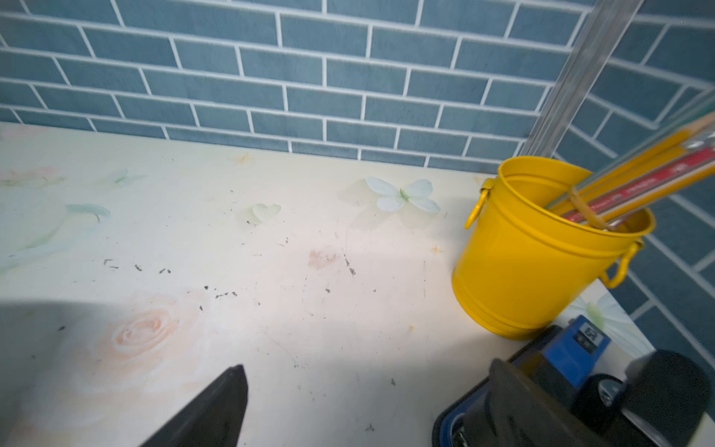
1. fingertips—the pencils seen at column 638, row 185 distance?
20.3 cm
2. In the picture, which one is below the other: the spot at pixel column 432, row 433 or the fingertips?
the spot at pixel column 432, row 433
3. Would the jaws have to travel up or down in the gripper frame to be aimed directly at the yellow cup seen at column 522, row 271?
down
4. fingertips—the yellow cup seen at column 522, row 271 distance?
15.5 cm
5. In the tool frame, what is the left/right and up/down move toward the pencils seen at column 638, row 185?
17.7 cm right, 3.9 cm up
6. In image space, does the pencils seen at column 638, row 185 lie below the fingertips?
no
